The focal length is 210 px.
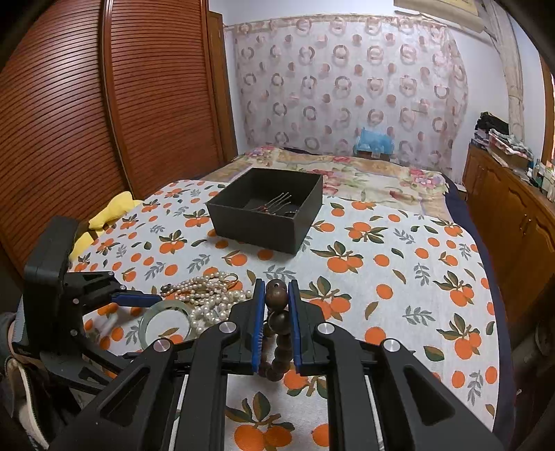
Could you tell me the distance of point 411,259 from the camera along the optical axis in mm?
238

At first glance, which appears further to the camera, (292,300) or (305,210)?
(305,210)

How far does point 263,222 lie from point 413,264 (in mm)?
198

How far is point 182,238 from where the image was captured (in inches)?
12.53

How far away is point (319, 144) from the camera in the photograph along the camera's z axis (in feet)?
6.584

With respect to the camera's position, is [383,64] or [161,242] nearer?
[161,242]

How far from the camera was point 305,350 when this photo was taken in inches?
2.74

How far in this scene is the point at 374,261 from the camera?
0.802ft

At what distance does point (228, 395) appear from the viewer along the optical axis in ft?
0.458

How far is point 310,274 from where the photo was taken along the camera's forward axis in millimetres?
242

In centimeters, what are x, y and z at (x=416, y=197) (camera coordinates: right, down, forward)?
(71.5, -18.8, 91.1)

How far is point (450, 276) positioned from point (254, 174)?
1.134 feet

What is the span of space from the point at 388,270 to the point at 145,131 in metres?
1.104

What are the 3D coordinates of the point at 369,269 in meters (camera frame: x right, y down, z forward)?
(0.110, 0.042, 0.236)

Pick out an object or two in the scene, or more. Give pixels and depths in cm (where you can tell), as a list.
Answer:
- wooden slatted wardrobe (104, 104)
- yellow cloth (111, 212): 57.6 cm
- brown wooden bead bracelet (276, 298)
- box (267, 226): 25.4 cm
- wooden cabinet (513, 215)
- metal hair comb (281, 203): 36.7 cm

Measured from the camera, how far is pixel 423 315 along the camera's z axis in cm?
17.4

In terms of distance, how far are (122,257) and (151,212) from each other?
0.138 metres
